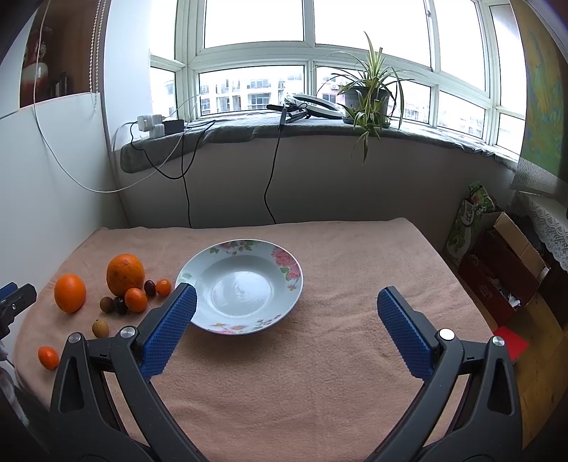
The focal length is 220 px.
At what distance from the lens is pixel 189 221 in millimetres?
589

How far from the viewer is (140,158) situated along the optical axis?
0.497 m

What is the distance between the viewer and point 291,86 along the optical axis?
1.109 meters

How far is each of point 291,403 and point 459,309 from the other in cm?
26.9

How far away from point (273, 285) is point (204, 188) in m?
0.360

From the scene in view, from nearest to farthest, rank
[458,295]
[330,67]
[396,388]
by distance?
[396,388]
[458,295]
[330,67]

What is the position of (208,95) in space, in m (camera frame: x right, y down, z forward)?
(-0.463, -0.778, 1.104)

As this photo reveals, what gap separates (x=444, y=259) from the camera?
27.51 inches

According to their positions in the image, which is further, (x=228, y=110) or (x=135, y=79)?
(x=228, y=110)

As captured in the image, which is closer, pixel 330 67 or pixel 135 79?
pixel 135 79

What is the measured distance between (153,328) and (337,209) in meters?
0.574

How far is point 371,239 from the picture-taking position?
0.402 m

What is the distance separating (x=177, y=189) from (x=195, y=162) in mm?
96

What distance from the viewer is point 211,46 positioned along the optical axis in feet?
2.976

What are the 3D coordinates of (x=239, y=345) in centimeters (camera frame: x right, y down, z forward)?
(-5.3, 14.2, 22.5)

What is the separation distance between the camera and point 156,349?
6.3 centimetres

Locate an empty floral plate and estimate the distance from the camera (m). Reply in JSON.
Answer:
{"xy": [241, 284], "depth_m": 0.310}

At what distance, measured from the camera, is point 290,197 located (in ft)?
1.872

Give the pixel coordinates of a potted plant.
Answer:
[365, 96]
